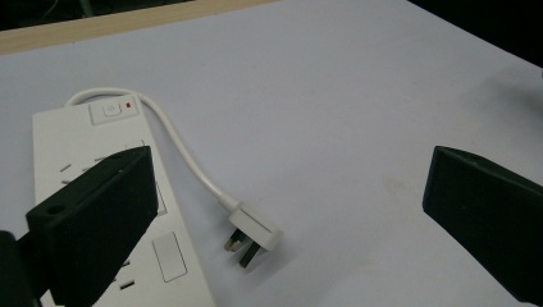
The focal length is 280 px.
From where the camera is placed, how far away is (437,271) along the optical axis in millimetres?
213

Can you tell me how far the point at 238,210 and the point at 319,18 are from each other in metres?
0.396

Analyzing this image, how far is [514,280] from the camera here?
67 millimetres

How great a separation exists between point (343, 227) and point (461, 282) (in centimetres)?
9.6

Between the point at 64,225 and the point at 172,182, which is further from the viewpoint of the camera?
the point at 172,182

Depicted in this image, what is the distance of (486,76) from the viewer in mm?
417

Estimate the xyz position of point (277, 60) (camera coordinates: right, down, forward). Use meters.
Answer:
(0.007, -0.122, 0.365)

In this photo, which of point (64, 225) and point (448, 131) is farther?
point (448, 131)

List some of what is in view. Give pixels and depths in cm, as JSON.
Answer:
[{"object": "plug", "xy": [252, 233], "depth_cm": 18.3}]

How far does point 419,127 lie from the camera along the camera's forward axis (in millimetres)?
319

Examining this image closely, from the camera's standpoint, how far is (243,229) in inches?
7.26

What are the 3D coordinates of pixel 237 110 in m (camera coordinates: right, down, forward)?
(-0.036, -0.046, 0.298)

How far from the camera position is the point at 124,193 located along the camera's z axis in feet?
0.240

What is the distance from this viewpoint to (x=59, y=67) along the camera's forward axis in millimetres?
304

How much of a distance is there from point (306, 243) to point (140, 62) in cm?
27.9

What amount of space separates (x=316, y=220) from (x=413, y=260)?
8.0cm

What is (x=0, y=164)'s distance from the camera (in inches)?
8.84

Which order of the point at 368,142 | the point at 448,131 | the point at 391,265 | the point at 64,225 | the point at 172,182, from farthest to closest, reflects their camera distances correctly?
the point at 448,131 → the point at 368,142 → the point at 172,182 → the point at 391,265 → the point at 64,225
